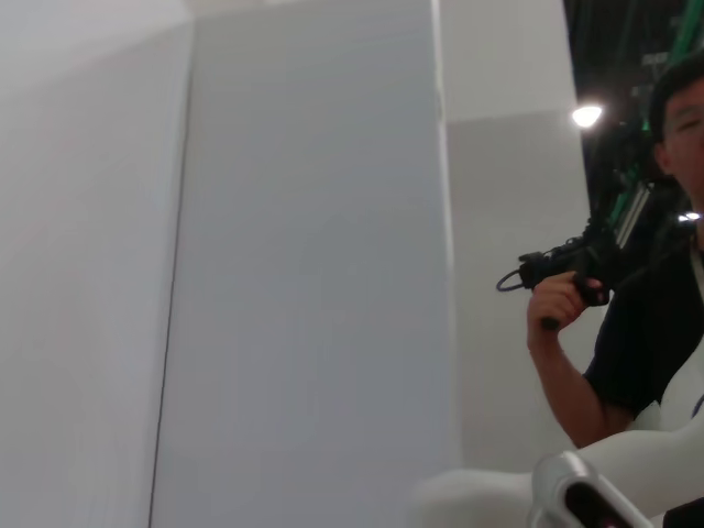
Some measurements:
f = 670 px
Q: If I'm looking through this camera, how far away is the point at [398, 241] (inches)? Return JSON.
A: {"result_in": 32.0}
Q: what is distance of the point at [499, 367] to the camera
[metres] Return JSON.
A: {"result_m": 1.504}
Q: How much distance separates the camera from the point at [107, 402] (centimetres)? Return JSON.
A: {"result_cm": 72.5}
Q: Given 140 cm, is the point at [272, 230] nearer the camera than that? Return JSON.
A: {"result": true}
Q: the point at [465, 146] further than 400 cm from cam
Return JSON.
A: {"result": false}
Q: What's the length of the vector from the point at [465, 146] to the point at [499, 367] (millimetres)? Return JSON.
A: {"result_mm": 577}
